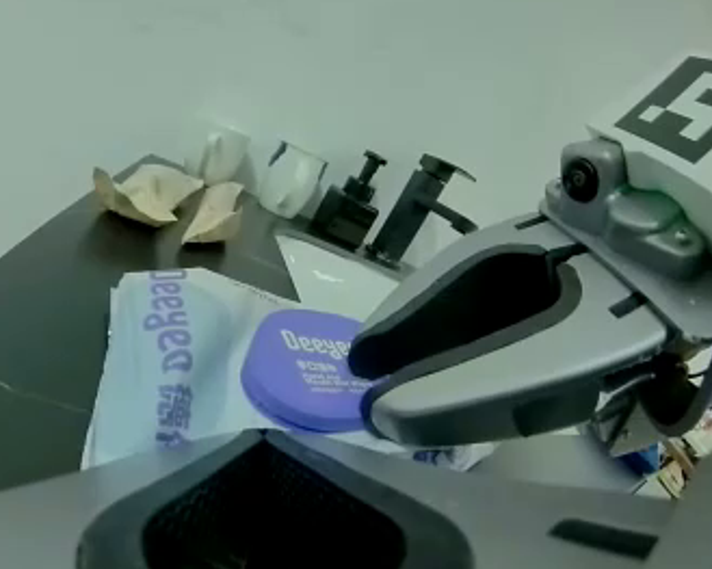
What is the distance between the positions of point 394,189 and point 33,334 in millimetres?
522

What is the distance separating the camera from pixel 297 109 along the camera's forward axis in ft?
1.396

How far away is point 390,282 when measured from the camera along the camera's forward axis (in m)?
0.500

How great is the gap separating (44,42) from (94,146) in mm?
168

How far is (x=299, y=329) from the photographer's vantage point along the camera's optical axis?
5.88 inches

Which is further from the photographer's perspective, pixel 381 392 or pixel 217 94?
pixel 217 94

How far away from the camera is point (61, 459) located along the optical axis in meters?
0.060

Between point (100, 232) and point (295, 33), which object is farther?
point (295, 33)

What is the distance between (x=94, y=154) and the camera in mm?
339

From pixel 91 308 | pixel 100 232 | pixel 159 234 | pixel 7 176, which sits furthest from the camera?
pixel 7 176

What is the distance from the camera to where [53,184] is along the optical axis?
0.329m

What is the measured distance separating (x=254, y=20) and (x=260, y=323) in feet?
1.408

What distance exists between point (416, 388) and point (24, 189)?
0.570m

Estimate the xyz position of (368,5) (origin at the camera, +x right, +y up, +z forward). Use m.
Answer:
(0.043, 0.388, 0.387)

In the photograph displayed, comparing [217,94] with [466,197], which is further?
[466,197]

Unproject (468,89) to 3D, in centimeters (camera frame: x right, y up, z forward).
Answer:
(19.6, 30.7, 49.7)

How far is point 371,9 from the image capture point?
0.391 metres

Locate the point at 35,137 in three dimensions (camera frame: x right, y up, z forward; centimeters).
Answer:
(-43.3, 21.6, 28.8)

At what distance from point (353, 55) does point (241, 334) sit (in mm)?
455

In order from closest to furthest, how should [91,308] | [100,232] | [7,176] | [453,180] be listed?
[91,308]
[100,232]
[7,176]
[453,180]

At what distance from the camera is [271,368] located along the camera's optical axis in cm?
11.7

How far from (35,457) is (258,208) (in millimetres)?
392

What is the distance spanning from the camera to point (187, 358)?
0.108m
